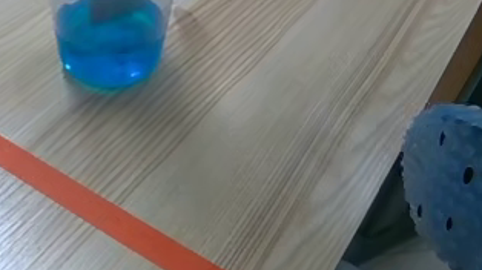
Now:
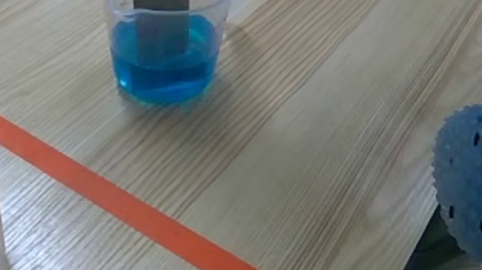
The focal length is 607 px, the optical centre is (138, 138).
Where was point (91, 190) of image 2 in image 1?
[32, 176]
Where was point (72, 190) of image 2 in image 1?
[13, 175]
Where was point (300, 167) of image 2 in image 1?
[244, 153]
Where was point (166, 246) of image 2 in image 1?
[108, 232]
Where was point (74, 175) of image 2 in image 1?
[15, 160]
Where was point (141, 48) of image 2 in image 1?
[86, 30]
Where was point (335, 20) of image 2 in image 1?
[284, 6]
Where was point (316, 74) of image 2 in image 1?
[264, 60]
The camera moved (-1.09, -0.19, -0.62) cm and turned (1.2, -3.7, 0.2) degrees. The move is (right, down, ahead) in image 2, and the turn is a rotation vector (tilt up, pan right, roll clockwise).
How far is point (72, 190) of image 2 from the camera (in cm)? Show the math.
Match in image 1: (13, 175)
Lens distortion: small
Without the rotation = (13, 175) rotated by (-1.2, 3.7, -0.2) degrees = (53, 188)
Parallax in x = 53 - 72 = -19 px
Pixels from centre = 53 - 138 = -85 px
Depth = (focal length * move right - pixels from centre * move ahead) / parallax = (607 * (-1.09) - (-85) * (-0.62)) / (-19) = (-661.63 - 52.7) / (-19) = -714.33 / (-19) = 37.6 cm
